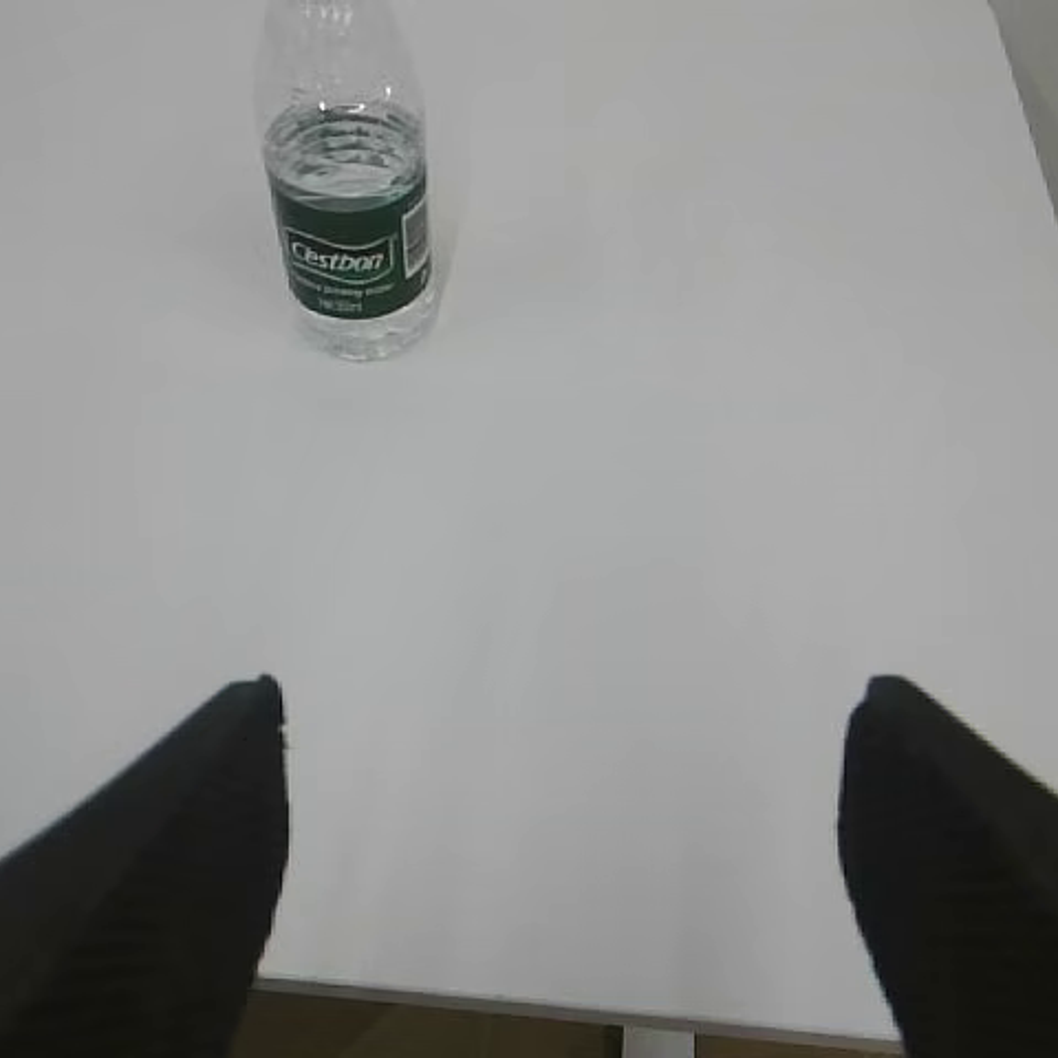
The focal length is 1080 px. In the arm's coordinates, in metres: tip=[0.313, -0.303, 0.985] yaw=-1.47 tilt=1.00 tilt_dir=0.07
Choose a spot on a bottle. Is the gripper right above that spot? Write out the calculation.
Bottle: at (349, 186)
Going straight down, the gripper lands at: (509, 1007)
Error right in the picture ≈ -0.061 m
Error up in the picture ≈ 0.257 m
Picture right, in the arm's axes = (cos(yaw), sin(yaw)) = (cos(-1.47), sin(-1.47)) = (0.101, -0.995)
Picture up, in the arm's axes = (-sin(yaw), cos(yaw)) = (0.995, 0.101)
Move = error right · picture right + error up · picture up = -0.061 · (0.101, -0.995) + 0.257 · (0.995, 0.101) = (0.250, 0.087) m
Goal = tip + move = (0.313, -0.303) + (0.250, 0.087) = (0.563, -0.216) m
Length of the move = √(0.250² + 0.087²) = 0.265 m
Lined up (within 0.02 m)? 0.265 ≥ 0.02, so no
